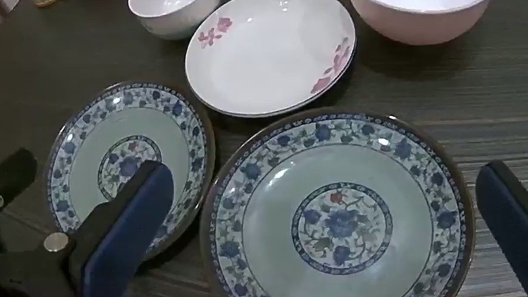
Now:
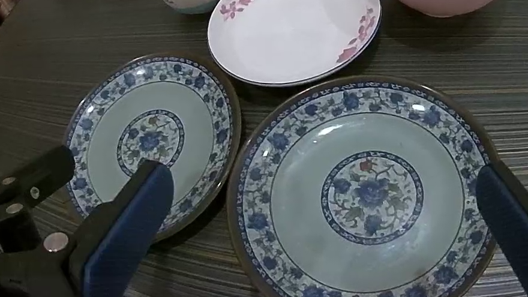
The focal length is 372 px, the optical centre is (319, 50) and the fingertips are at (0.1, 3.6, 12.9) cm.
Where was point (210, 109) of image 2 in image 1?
[186, 138]
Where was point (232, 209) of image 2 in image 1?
[205, 237]
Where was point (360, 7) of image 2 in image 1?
[336, 36]
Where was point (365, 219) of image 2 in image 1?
[334, 249]
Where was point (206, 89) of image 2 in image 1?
[183, 117]
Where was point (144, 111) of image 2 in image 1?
[124, 136]
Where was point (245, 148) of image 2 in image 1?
[219, 177]
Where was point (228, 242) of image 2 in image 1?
[201, 268]
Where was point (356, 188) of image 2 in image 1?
[326, 219]
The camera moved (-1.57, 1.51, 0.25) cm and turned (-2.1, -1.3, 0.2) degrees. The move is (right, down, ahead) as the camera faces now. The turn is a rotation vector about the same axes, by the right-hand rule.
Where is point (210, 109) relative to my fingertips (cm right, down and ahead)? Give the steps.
Match in image 1: (186, 138)
Lens distortion: too large to triangulate
Depth by eye ≈ 31.6 cm
Right of the camera ≈ -9.6 cm
Down from the camera ≈ 5.2 cm
From the fingertips = (right, down, depth) - fingertips = (-9.6, 5.2, 31.6) - (0.1, 3.6, 12.9) = (-9.7, 1.6, 18.7) cm
Would the fingertips close on that exact spot? no
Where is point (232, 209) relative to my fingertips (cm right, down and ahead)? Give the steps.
Match in image 1: (205, 237)
Lens distortion: too large to triangulate
Depth by eye ≈ 24.2 cm
Right of the camera ≈ -6.2 cm
Down from the camera ≈ 11.3 cm
From the fingertips = (right, down, depth) - fingertips = (-6.2, 11.3, 24.2) - (0.1, 3.6, 12.9) = (-6.3, 7.7, 11.3) cm
Would the fingertips close on that exact spot? no
